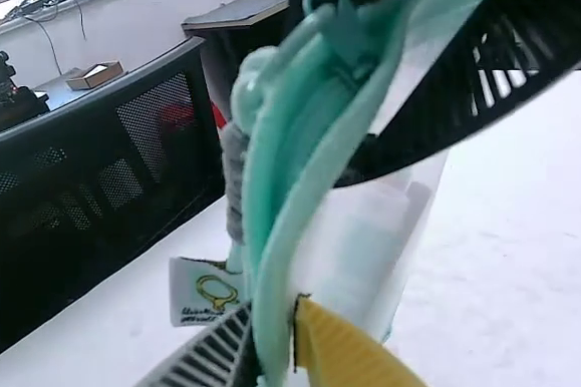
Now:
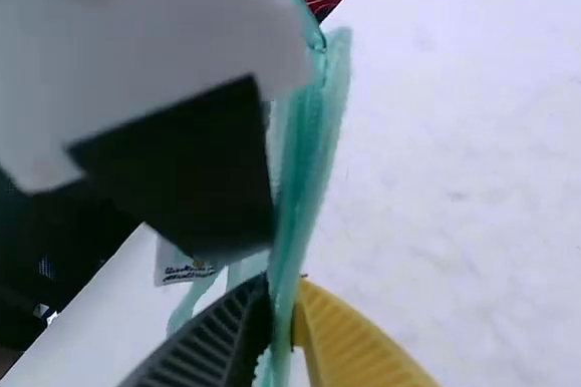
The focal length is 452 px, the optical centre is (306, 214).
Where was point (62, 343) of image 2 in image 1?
[21, 371]
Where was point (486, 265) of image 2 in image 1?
[399, 348]
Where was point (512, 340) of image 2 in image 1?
out of view
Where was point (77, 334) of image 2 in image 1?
[38, 365]
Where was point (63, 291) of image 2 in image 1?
[8, 326]
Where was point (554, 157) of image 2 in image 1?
[454, 281]
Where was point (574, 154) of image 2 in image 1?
[466, 281]
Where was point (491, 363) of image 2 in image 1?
out of view
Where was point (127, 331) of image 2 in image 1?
[92, 368]
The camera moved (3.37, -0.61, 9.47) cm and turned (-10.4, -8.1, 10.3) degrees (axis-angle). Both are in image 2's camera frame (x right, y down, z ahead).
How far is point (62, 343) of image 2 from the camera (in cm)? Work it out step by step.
In image 1: (21, 371)
Lens distortion: small
Corrected for the turn = (21, 371) rotated by (10.4, 8.1, -10.3) degrees = (136, 313)
Shift in x = 136 - 62 = 74 px
Pixels from centre = 136 - 306 = -170 px
Depth = (focal length * move right - pixels from centre * move ahead) / shift = (452 * 3.37 - (-170) * 9.47) / 74 = (1523.24 - (-1609.9)) / 74 = 3133.14 / 74 = 42.3 cm
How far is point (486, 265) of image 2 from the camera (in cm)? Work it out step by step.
In image 1: (399, 348)
Lens distortion: small
Corrected for the turn = (399, 348) rotated by (10.4, 8.1, -10.3) degrees = (479, 242)
Shift in y = 242 - 265 = -23 px
Pixels from centre = 242 - 214 = 28 px
Depth = (focal length * move down - pixels from centre * move ahead) / shift = (452 * (-0.61) - 28 * 9.47) / (-23) = (-275.72 - 265.16) / (-23) = -540.88 / (-23) = 23.5 cm
